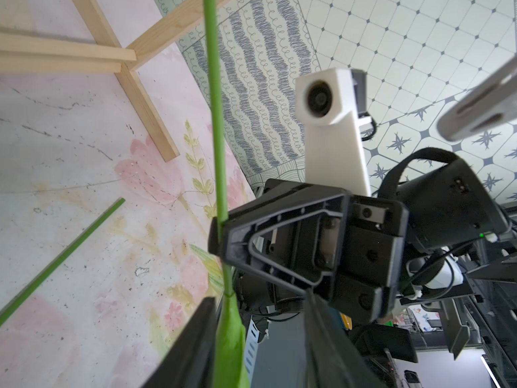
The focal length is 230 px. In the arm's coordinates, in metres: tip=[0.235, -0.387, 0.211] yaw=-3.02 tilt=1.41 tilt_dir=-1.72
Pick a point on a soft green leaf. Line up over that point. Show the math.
Soft green leaf: pixel (229, 341)
Spot straight below the gripper: (37, 360)
Offset right in the picture ≈ 0.006 m
Offset up in the picture ≈ -0.008 m (measured in the arm's xy plane; from this camera angle, the point appears above the landing spot)
Picture right, in the arm's axes = (cos(yaw), sin(yaw)) = (cos(-3.02), sin(-3.02)) = (-0.993, -0.121)
Picture up, in the arm's axes = (-sin(yaw), cos(yaw)) = (0.121, -0.993)
Move = offset right × picture right + offset up × picture up = 0.006 × (-0.993, -0.121) + (-0.008) × (0.121, -0.993) = (-0.007, 0.007) m
New position = tip + move = (0.235, -0.387) + (-0.007, 0.007) = (0.228, -0.380) m
Length of the move = √((-0.007)² + 0.007²) = 0.010 m
Lined up to begin with (within 0.02 m)? 0.010 < 0.02, so yes
